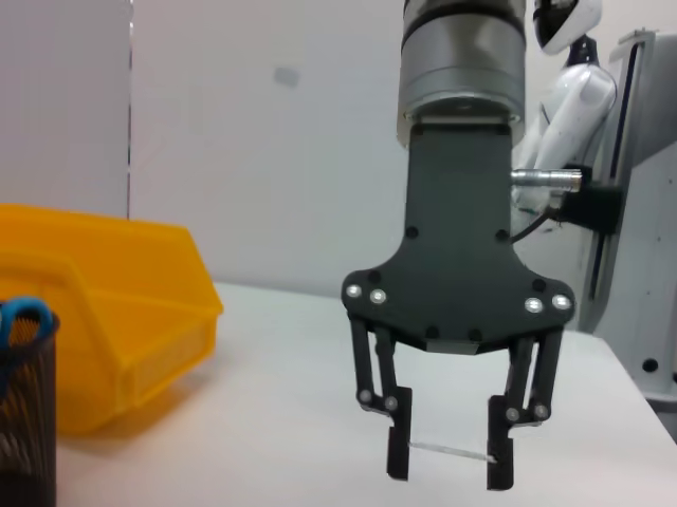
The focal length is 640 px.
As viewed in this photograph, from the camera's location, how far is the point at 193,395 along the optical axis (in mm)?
494

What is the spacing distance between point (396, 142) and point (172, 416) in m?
0.45

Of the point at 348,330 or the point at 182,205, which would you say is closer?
the point at 348,330

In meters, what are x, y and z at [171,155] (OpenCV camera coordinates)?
(-0.201, -0.128, 0.818)

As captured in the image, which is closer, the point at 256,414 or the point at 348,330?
the point at 256,414

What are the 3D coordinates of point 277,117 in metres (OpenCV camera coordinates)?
(-0.065, -0.170, 0.790)

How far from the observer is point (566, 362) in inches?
25.20

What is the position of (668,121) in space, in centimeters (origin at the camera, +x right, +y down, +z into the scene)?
(91.2, -36.5, 176.3)

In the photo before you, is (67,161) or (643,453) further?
(67,161)

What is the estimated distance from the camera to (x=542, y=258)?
89.87 inches

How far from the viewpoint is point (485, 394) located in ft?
1.79

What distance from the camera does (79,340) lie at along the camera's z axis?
1.270ft

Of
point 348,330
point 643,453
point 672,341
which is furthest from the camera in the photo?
point 672,341

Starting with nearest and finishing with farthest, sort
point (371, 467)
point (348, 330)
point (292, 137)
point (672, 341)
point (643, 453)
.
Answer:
point (371, 467) < point (643, 453) < point (348, 330) < point (292, 137) < point (672, 341)

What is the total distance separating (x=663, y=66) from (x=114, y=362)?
5.883 feet

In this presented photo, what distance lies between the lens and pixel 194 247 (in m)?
0.50

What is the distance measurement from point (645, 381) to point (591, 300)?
0.27 meters

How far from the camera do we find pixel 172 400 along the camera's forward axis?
1.583ft

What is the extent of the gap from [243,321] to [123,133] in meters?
0.30

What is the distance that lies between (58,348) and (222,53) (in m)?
0.49

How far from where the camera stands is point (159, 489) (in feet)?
1.22

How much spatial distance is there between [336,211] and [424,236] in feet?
1.85

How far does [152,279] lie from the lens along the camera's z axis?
51.3 centimetres
